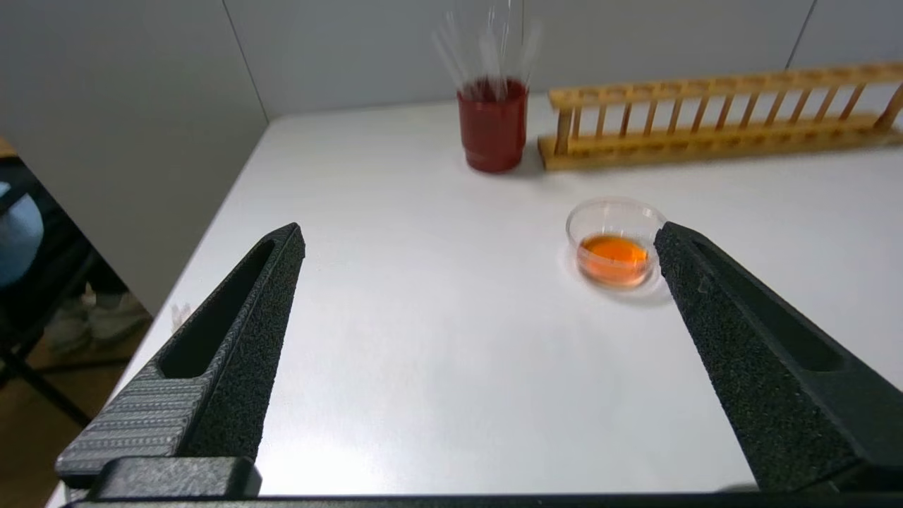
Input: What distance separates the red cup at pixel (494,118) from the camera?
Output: 0.49 m
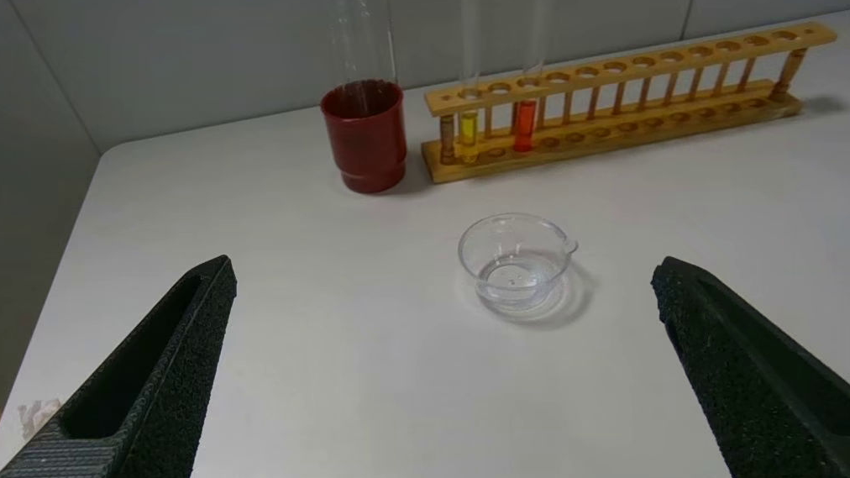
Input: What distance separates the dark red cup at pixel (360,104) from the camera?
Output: 0.55 m
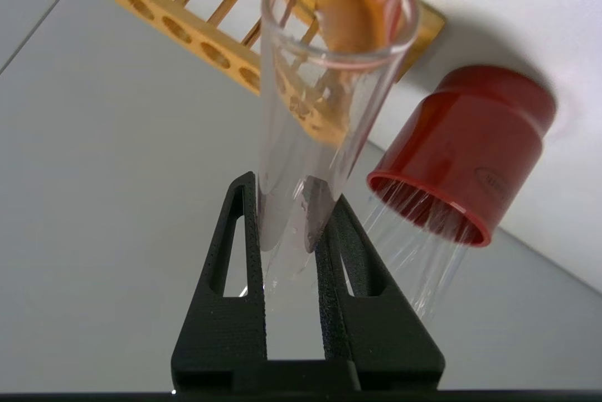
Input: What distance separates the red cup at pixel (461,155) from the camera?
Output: 0.20 m
